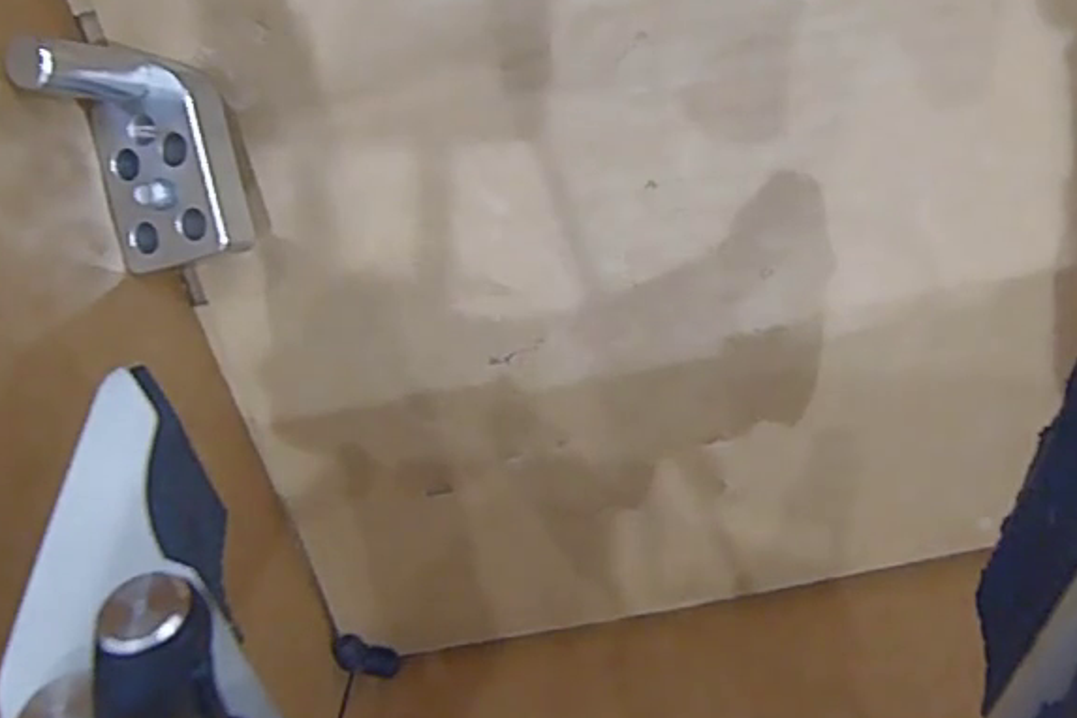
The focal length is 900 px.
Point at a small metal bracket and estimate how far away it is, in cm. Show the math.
Position in the image: (168, 155)
Edge pixels: (89, 44), (220, 253)
Size in the image = √((220 - 89)² + (253 - 44)²) = 247 px
Real size ≈ 4.4 cm
Depth = focal length · real size / size in the image = 900 · 4.4 / 247 = 16.0 cm
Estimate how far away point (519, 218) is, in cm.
20.0
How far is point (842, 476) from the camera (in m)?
0.230
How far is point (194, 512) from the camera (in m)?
0.103
